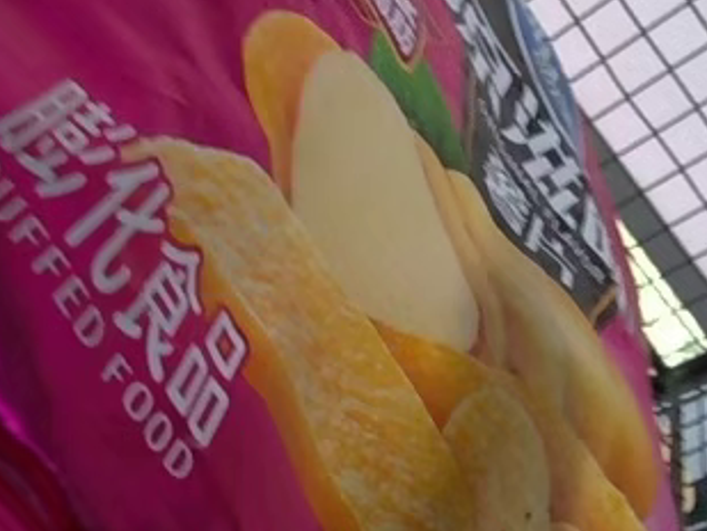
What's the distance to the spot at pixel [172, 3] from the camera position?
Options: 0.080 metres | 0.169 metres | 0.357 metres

0.080 metres

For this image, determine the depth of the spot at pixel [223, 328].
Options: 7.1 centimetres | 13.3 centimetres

7.1 centimetres

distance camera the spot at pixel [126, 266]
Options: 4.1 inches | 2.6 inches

2.6 inches

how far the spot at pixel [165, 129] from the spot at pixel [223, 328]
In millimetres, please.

17 millimetres

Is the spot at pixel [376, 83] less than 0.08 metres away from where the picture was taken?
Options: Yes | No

No

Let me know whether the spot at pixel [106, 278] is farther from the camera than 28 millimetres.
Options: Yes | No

Yes

